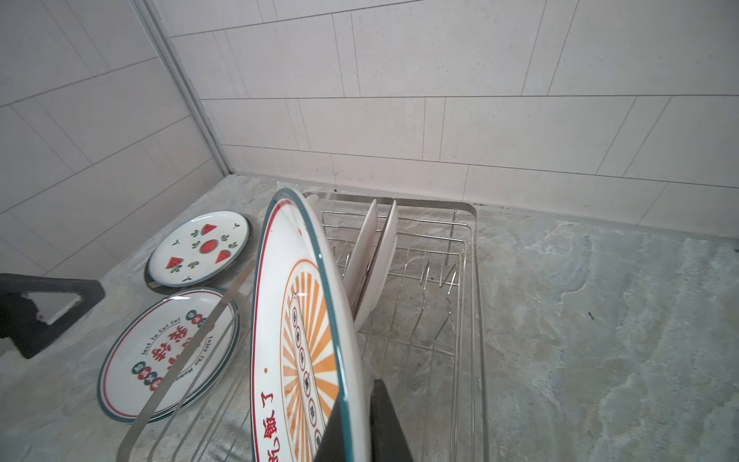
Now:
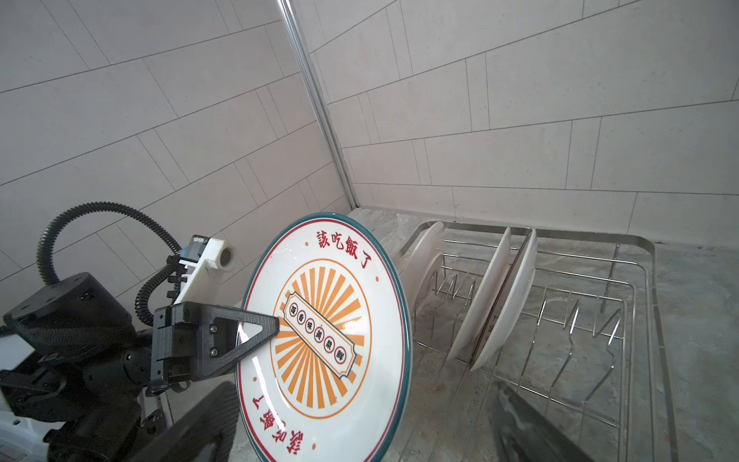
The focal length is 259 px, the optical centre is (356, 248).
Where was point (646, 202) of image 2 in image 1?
[473, 172]
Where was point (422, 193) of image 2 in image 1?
[302, 159]
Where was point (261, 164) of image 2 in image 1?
[68, 112]
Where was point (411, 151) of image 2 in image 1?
[286, 112]
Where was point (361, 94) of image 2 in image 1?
[216, 31]
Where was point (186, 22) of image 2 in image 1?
out of view
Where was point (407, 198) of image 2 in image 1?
[287, 165]
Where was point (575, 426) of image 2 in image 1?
[428, 360]
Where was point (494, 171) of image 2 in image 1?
[367, 141]
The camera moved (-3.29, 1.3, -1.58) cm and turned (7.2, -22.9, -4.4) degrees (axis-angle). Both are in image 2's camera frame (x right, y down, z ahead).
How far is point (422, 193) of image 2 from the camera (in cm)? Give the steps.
In image 1: (302, 159)
Lens distortion: small
Without the rotation = (302, 159) rotated by (-7.2, 22.9, 4.4) degrees = (413, 194)
Parallax in x = 413 - 422 = -9 px, too small to triangulate
Estimated depth ≈ 75.7 cm
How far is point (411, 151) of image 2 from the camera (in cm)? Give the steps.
In image 1: (286, 112)
Lens distortion: small, but non-square pixels can throw off triangulation
Estimated depth ≈ 70.5 cm
